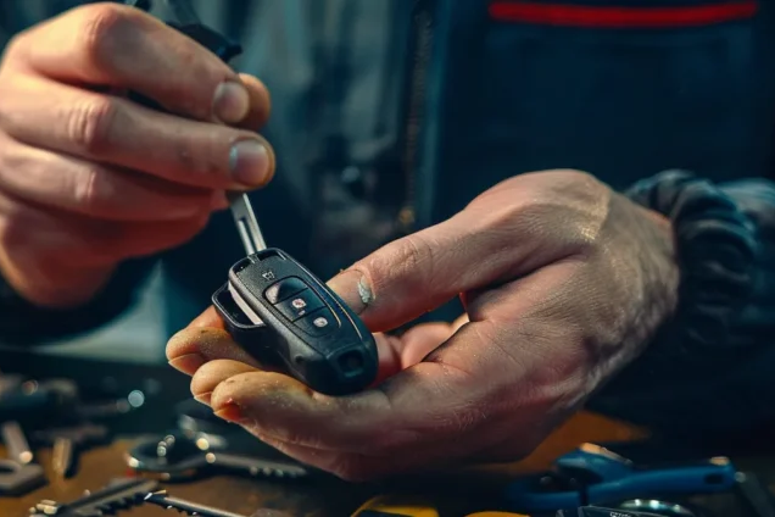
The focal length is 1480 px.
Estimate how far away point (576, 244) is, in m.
0.58
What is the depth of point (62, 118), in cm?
66.2
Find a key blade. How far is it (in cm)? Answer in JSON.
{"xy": [246, 222], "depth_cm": 62.6}
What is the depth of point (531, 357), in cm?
55.8
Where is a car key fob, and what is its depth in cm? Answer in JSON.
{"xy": [296, 323], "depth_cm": 51.0}
